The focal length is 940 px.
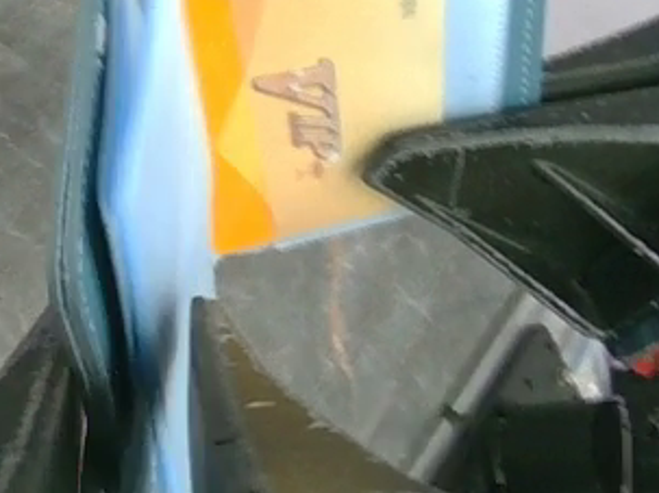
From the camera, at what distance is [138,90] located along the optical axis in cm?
12.5

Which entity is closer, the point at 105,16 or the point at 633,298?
the point at 105,16

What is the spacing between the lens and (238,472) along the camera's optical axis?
0.087m

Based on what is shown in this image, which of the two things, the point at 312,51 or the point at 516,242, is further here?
the point at 516,242

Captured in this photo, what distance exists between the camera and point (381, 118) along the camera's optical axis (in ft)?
0.653

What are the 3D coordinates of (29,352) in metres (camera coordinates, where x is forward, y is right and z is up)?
(0.115, -0.038, -0.014)

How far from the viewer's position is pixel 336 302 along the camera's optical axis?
1.541 feet

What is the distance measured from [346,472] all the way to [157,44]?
0.073 metres

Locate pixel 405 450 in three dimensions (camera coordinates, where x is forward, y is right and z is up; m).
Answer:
(0.491, 0.036, -0.102)

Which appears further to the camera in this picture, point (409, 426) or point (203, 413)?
point (409, 426)

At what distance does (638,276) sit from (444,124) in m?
0.066

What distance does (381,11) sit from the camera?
0.589 ft

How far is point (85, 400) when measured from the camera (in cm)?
11.7

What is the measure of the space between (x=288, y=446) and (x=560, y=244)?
155 millimetres

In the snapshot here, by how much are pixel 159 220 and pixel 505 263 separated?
11.7 centimetres

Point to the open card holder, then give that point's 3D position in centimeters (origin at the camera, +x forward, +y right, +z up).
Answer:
(142,116), at (12.5, -2.5, 1.8)

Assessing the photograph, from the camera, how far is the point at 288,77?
0.186m

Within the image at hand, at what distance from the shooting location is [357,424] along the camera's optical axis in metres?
0.464
